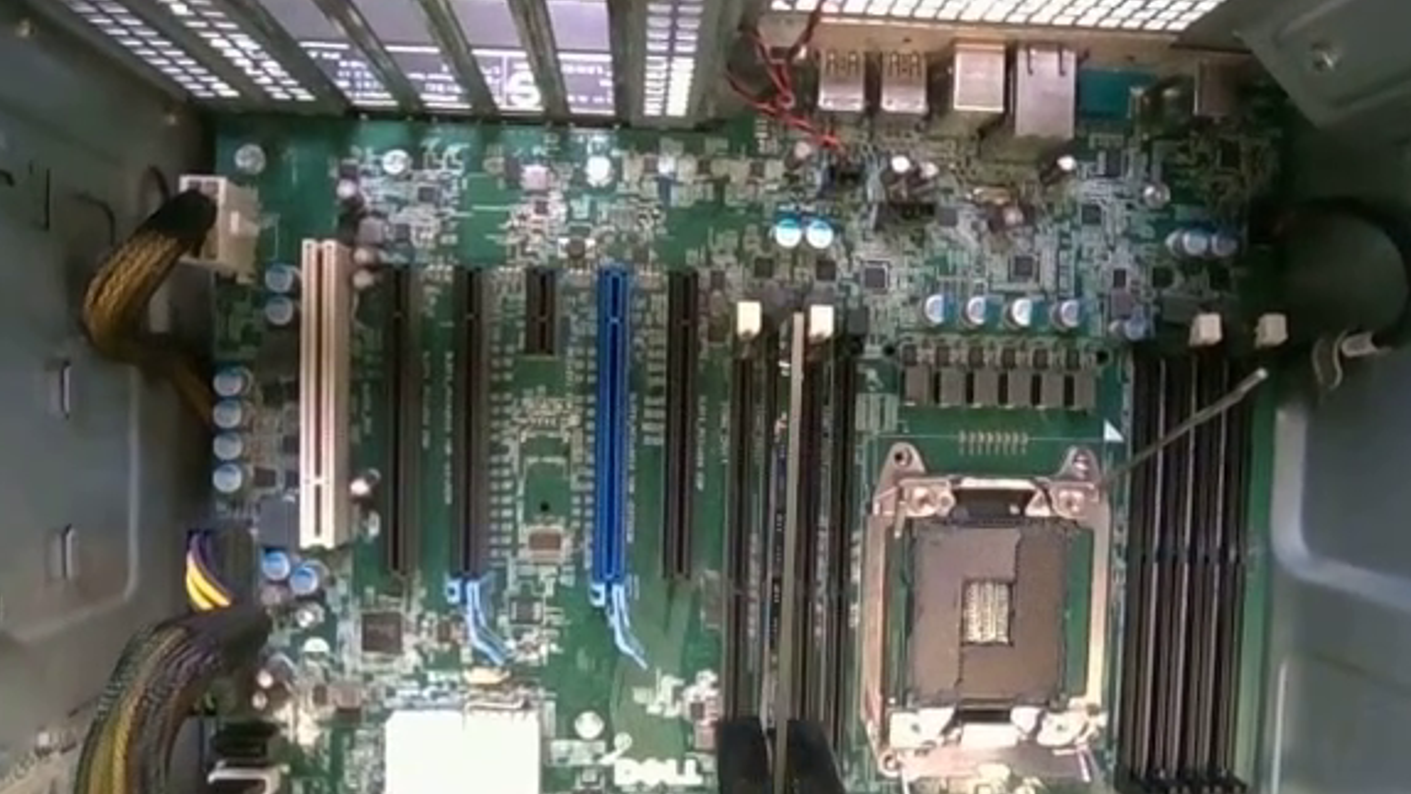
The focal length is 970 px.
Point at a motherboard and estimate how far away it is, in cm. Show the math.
Position in the image: (630, 438)
Endpoints: (214, 509), (1268, 476)
Span in the image = sqrt((1268 - 214)^2 + (509 - 476)^2) = 1055 px
Physical span ≈ 32.1 cm
Distance from the camera = focal length * physical span / span in the image = 970 * 32.1 / 1055 = 29.5 cm
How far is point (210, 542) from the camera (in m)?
0.254
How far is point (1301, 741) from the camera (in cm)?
28.9
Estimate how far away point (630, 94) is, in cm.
25.3
